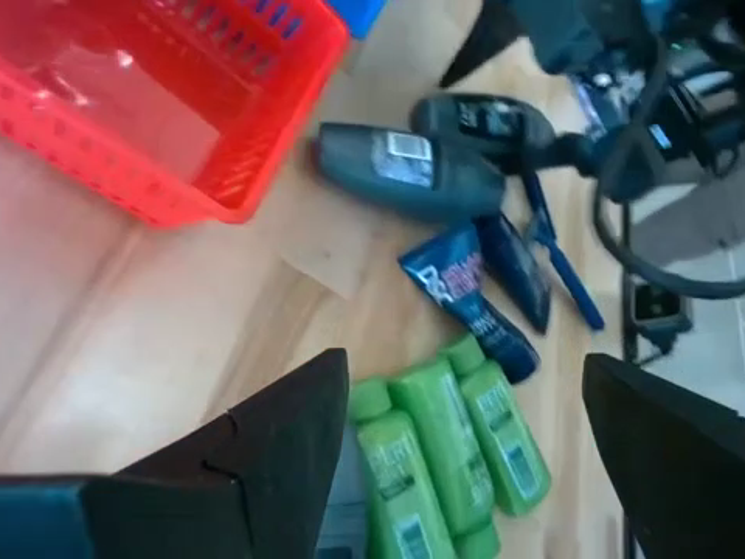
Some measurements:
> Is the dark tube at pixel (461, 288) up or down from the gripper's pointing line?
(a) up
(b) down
b
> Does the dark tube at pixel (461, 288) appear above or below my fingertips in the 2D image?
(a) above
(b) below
a
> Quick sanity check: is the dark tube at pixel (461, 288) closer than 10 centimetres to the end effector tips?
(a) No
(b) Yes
a
